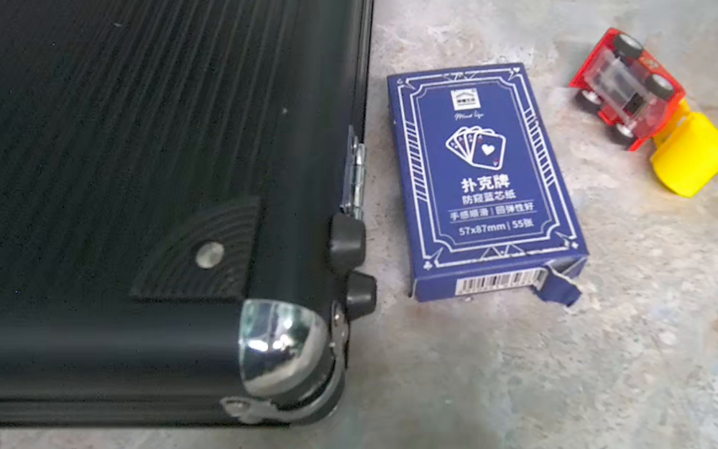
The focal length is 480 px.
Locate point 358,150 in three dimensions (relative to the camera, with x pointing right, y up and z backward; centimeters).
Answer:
(0.1, 2.3, -16.4)

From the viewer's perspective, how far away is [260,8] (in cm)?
16.1

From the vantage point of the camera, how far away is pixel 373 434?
155 mm

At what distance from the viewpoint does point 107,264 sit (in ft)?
0.390

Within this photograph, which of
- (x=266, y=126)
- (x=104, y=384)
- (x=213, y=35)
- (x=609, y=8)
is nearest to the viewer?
(x=104, y=384)

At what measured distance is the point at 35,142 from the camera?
14.1 centimetres

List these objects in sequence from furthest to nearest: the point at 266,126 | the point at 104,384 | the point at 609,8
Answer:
the point at 609,8 → the point at 266,126 → the point at 104,384

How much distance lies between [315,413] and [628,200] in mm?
141

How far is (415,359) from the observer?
0.164m

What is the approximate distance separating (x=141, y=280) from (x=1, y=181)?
5.1 centimetres

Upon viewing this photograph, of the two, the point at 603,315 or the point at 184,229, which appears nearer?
the point at 184,229

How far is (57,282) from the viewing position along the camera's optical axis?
0.389ft

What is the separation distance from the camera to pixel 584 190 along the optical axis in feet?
0.612

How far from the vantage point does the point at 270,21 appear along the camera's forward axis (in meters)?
0.157

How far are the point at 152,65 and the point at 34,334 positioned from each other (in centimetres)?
7.6

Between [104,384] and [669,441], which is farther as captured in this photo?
[669,441]

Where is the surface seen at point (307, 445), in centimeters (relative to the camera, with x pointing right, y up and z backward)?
(-1.4, -6.4, -15.6)

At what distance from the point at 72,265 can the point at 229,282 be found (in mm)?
37

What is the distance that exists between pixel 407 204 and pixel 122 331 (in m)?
0.094

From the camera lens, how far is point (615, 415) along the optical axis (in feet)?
0.479

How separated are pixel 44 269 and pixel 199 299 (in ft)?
0.123

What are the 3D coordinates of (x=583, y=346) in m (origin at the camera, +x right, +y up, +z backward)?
(0.077, -0.039, -0.157)

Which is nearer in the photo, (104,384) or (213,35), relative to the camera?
(104,384)
